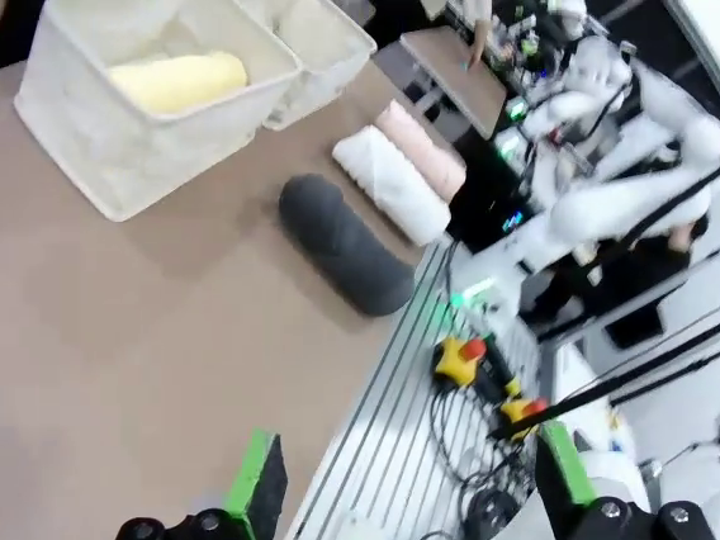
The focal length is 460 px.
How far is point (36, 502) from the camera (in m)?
0.233
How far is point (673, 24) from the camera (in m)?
2.968
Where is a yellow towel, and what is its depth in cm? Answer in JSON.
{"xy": [176, 83], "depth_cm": 42.6}
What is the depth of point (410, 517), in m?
0.680
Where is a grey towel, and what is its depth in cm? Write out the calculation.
Pixel: (341, 247)
Edges: (285, 183), (401, 307)
Size in pixels = √((401 − 285)² + (307 − 183)²) = 170 px
True size ≈ 21.2 cm
Distance = focal length × true size ÷ size in pixels = 460 × 21.2 ÷ 170 = 57.4 cm
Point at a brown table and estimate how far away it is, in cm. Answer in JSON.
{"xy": [113, 342], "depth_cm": 34.1}
